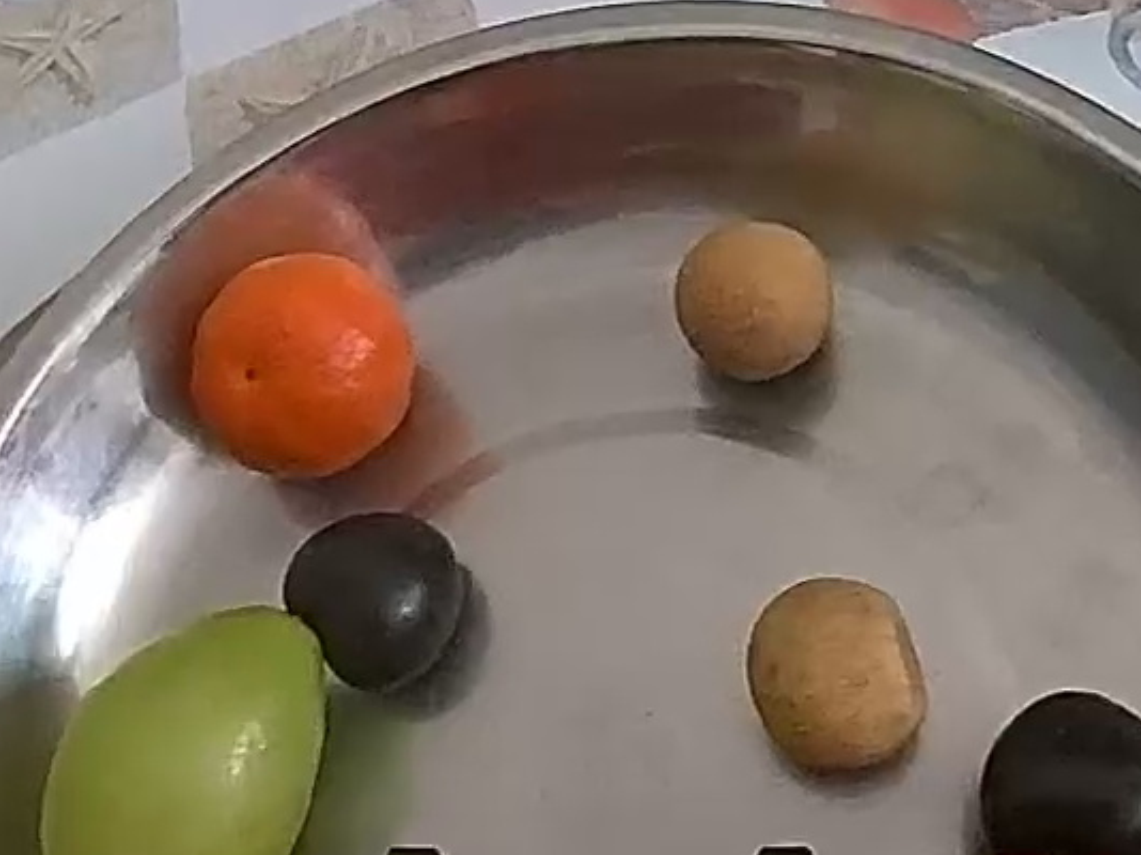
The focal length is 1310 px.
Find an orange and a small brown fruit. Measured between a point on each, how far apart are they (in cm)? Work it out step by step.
Orange: at (300, 362), depth: about 19.9 cm
Small brown fruit: at (834, 680), depth: about 17.0 cm
Gap in the image plane: about 9.0 cm
Depth gap = 19.9 - 17.0 = 2.9 cm
Total distance = sqrt(gap in the image plane^2 + depth gap^2) = sqrt(9.0^2 + 2.9^2) = 9.5 cm
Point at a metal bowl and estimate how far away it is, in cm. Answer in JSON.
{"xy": [1084, 420], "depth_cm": 19.4}
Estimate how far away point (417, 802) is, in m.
0.198
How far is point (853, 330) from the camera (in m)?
0.210
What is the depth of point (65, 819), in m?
0.174
